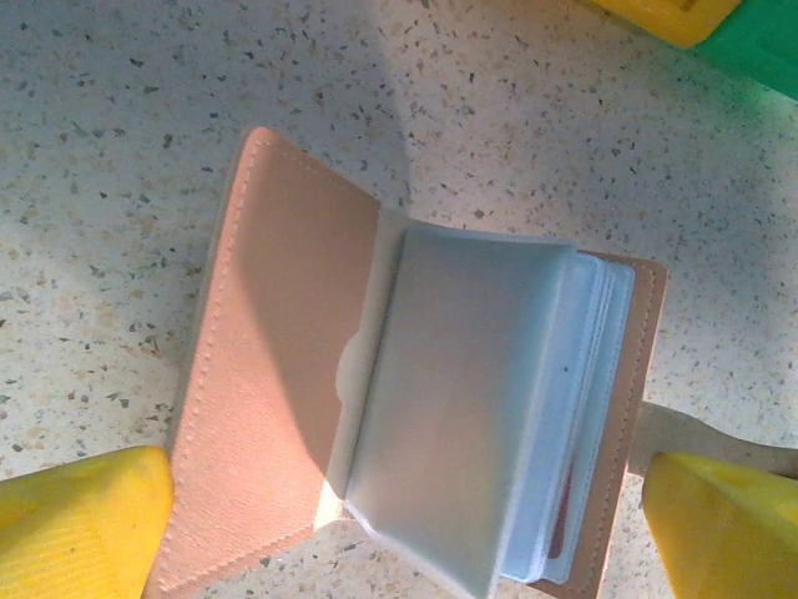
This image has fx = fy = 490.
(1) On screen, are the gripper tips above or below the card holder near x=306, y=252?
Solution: below
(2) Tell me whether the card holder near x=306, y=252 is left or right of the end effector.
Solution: left
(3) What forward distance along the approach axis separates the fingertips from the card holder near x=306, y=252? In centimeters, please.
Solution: 5 centimeters
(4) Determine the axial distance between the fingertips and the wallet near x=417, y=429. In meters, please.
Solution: 0.04 meters
